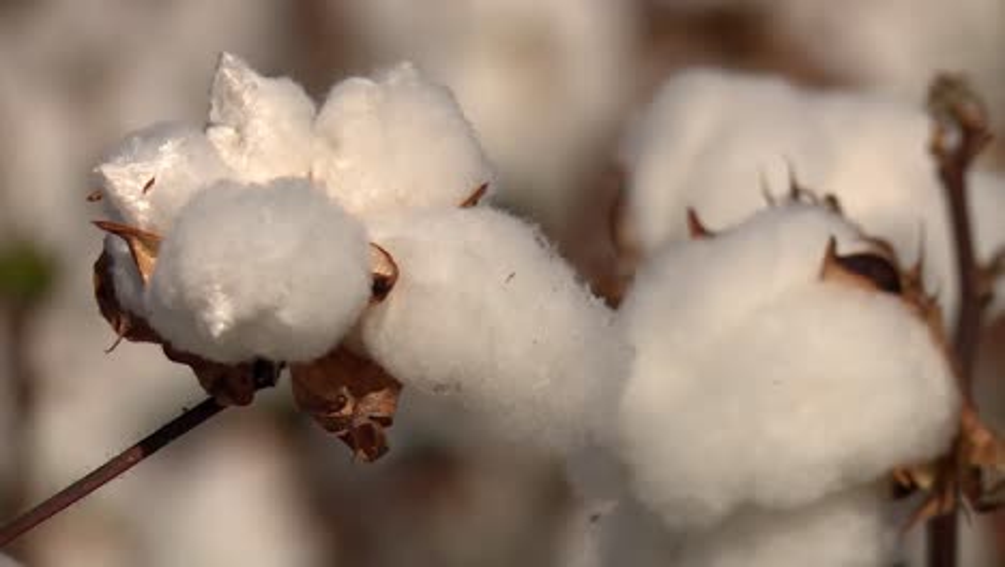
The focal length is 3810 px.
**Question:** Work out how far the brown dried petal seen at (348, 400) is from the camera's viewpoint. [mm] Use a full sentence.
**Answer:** From where the picture was taken, the brown dried petal seen at (348, 400) is about 668 millimeters away.

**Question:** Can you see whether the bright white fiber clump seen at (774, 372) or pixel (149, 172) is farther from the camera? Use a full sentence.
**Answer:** Comparing pixel (149, 172) and the bright white fiber clump seen at (774, 372), the more distant object is the bright white fiber clump seen at (774, 372).

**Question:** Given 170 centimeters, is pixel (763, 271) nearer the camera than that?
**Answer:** Yes

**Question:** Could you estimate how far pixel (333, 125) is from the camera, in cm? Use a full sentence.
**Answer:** Looking through the camera, pixel (333, 125) is about 67.4 centimeters away.

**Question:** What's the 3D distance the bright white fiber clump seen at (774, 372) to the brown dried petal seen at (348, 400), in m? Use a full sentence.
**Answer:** From the bright white fiber clump seen at (774, 372) to the brown dried petal seen at (348, 400) it is 0.141 meters.

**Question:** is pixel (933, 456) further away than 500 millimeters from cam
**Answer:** Yes

